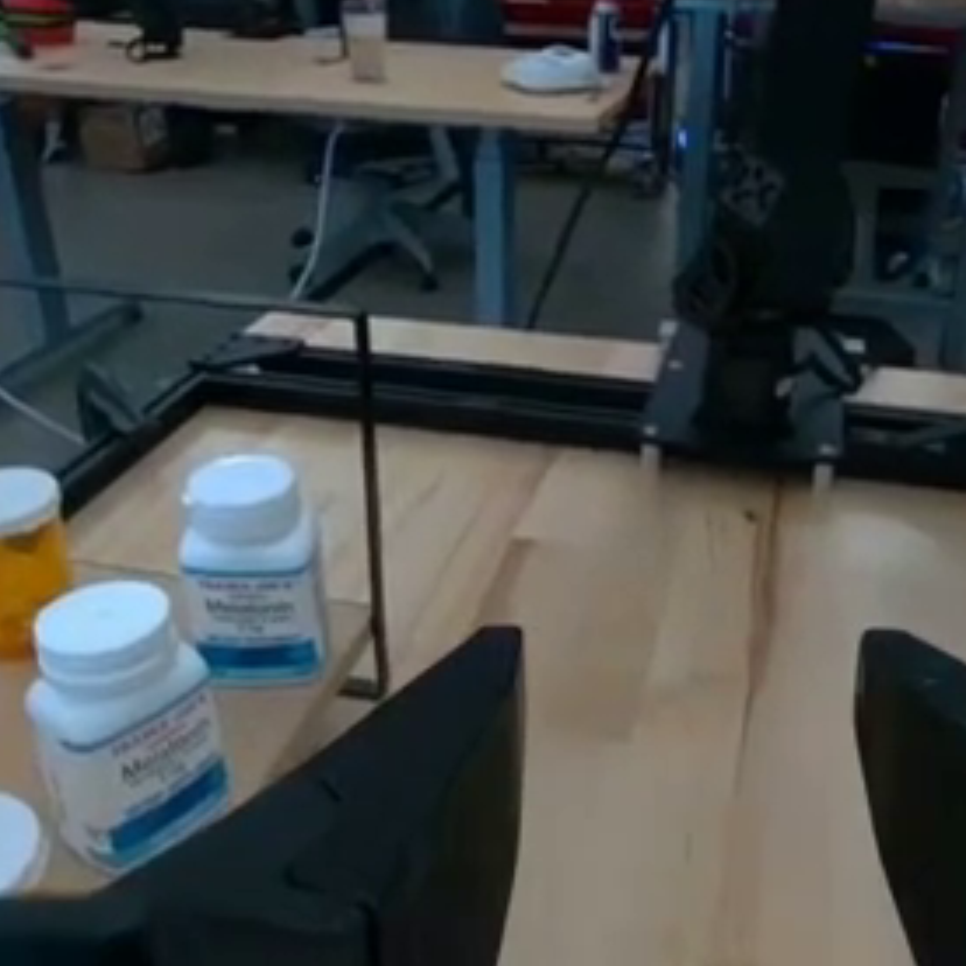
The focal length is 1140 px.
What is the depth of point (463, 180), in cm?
358.9
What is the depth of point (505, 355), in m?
0.86
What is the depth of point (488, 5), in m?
3.44
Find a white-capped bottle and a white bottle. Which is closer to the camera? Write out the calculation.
White-capped bottle: at (253, 530), depth ~ 41.0 cm
White bottle: at (127, 729), depth ~ 34.4 cm
Compare the depths: 34.4 < 41.0
Answer: white bottle
